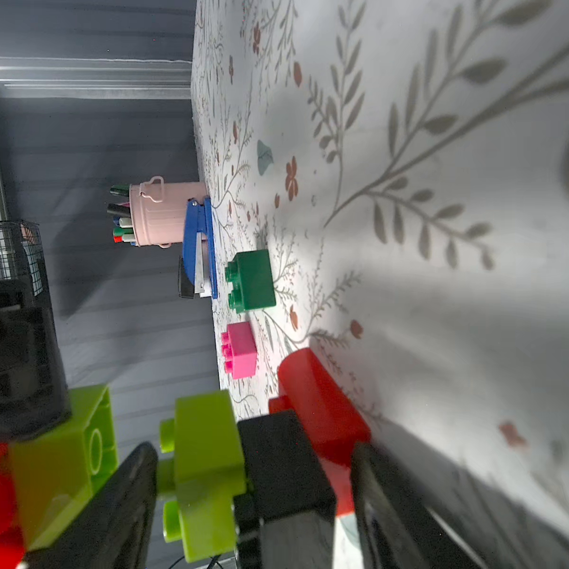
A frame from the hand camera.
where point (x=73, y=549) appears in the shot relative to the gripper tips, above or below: below
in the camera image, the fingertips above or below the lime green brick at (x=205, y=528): above
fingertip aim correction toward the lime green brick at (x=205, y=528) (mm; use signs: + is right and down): -15, 7
